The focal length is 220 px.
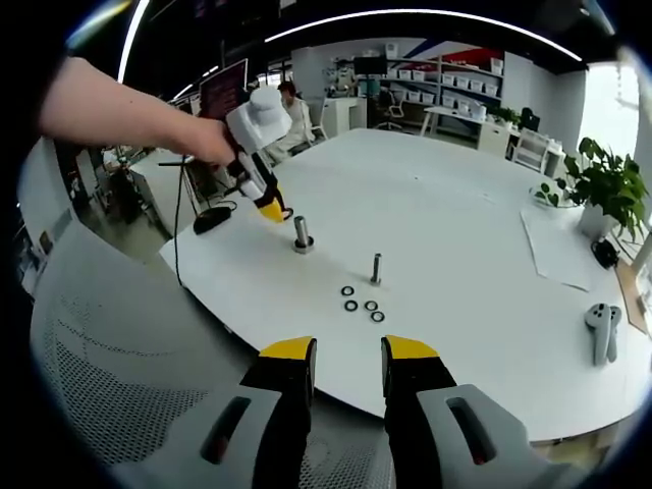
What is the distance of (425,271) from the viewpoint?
33.6cm

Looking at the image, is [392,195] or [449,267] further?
[392,195]

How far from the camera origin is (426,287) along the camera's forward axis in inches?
12.24

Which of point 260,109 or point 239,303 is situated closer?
point 260,109

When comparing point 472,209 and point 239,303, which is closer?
point 239,303

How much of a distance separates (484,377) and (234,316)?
36.9 cm

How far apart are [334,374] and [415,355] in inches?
7.06

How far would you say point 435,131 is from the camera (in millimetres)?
4303

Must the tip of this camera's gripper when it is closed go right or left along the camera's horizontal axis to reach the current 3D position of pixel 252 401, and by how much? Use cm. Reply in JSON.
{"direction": "left", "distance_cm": 4.1}

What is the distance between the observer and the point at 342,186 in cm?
57.4

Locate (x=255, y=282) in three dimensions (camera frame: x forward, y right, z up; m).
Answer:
(0.340, -0.143, -0.066)

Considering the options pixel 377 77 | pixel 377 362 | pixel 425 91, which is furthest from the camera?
pixel 377 77

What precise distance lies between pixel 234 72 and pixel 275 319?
793 millimetres

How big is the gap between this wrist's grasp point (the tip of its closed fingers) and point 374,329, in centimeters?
15.7

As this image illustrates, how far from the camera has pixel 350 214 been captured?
472 millimetres

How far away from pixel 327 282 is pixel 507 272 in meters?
0.34

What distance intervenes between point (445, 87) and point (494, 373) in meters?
6.03

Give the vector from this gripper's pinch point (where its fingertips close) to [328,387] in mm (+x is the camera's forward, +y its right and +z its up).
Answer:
(84, -24, -114)

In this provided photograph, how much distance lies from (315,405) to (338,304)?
15.0cm

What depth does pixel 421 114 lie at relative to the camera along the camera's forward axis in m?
4.56

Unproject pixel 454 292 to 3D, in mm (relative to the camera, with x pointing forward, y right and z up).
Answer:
(297, 182, -78)

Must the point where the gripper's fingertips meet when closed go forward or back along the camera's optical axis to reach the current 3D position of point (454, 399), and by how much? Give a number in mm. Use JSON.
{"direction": "back", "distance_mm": 77}

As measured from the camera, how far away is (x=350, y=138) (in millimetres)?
996

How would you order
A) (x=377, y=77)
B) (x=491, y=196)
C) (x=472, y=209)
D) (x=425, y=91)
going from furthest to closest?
(x=377, y=77), (x=425, y=91), (x=491, y=196), (x=472, y=209)

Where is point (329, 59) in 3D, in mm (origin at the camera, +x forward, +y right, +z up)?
(3965, -249, 4693)

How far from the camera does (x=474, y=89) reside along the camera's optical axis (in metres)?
3.43

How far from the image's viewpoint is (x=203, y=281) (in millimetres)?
343
